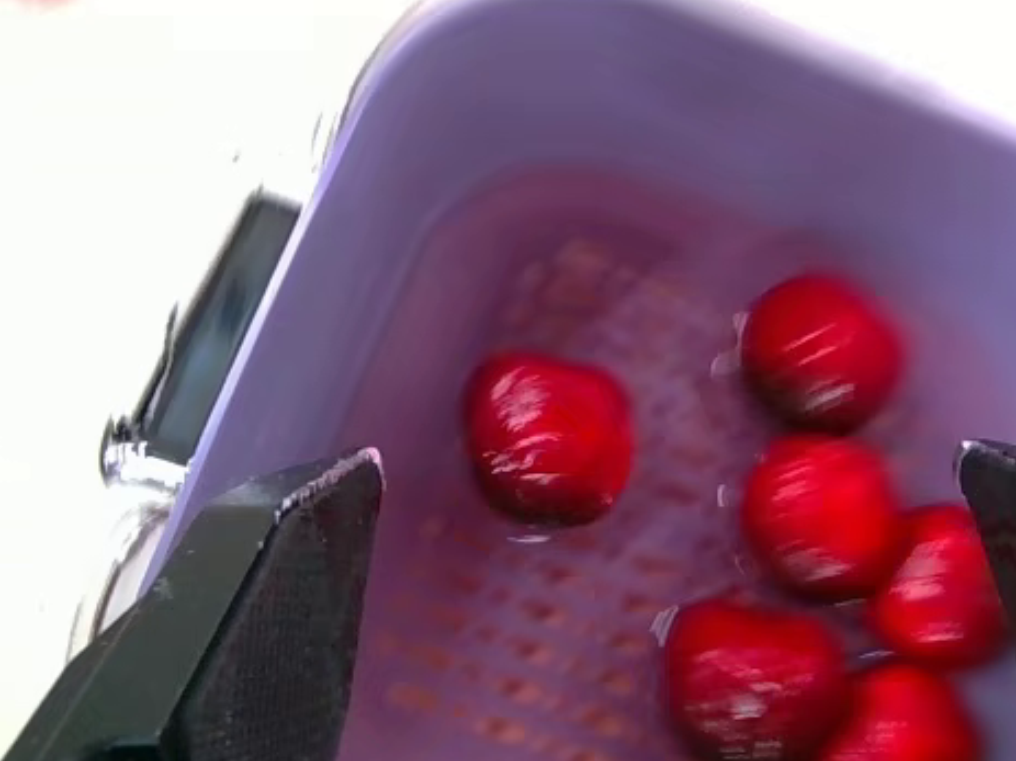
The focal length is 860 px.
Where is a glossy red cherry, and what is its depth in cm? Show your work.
Location: (547, 422)
Edges: (549, 358), (549, 523)
Span in pixels = 523 − 358 = 165 px
True span ≈ 2.9 cm
Distance = focal length × true span ÷ span in pixels = 860 × 2.9 ÷ 165 = 15.1 cm
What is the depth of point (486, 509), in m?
0.165
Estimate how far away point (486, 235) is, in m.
0.164
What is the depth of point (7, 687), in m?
0.160
